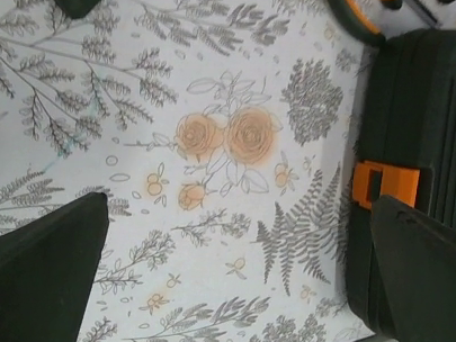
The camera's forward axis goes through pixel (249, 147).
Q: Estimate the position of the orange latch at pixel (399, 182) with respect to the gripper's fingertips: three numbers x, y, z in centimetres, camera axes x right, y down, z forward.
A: [11.3, 0.8, 16.8]
